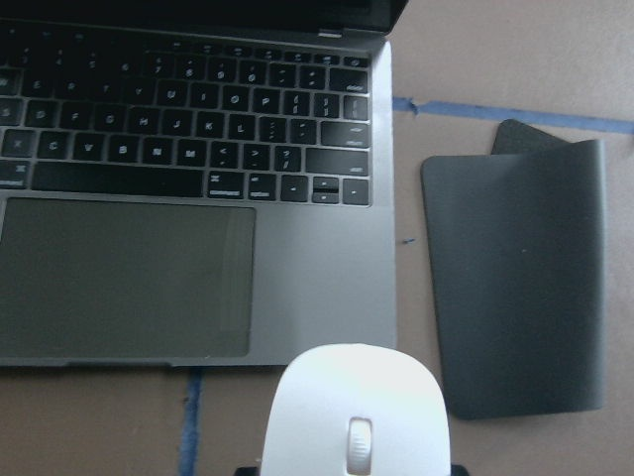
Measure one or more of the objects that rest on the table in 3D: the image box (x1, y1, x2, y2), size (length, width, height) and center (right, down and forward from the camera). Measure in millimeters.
dark gray mouse pad: [421, 141, 604, 419], [168, 116, 18], [132, 23, 291] mm

